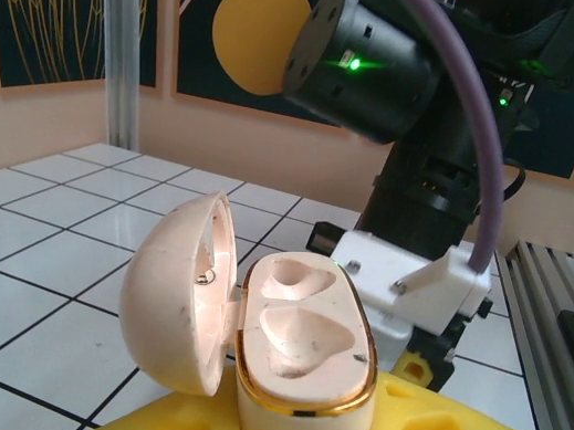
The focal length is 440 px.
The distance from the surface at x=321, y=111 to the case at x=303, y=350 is 16cm.
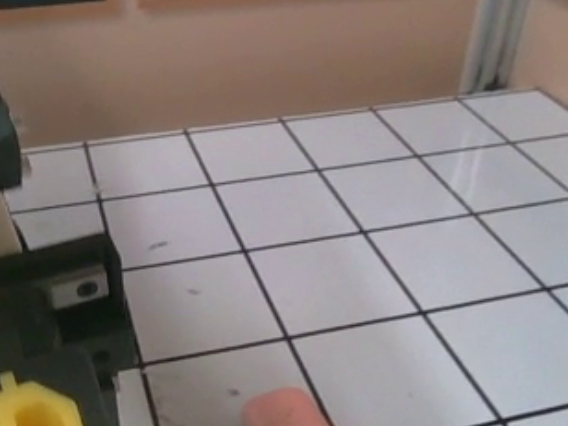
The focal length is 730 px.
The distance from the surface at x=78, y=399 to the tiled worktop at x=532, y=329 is 42cm.
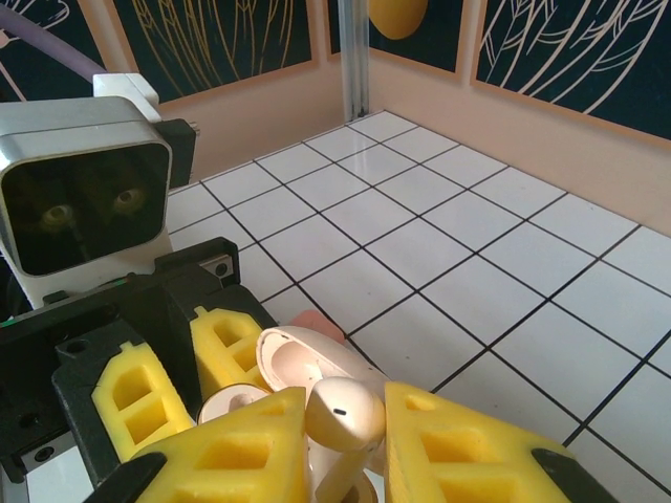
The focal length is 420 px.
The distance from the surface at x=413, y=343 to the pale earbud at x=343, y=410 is 35cm.
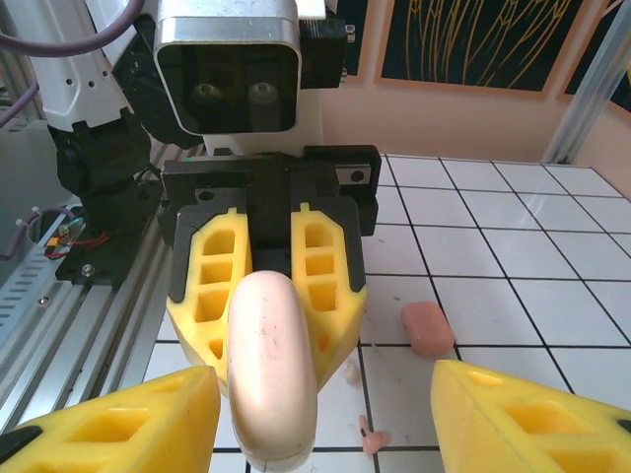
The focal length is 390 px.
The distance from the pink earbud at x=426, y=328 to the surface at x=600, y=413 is 34cm.
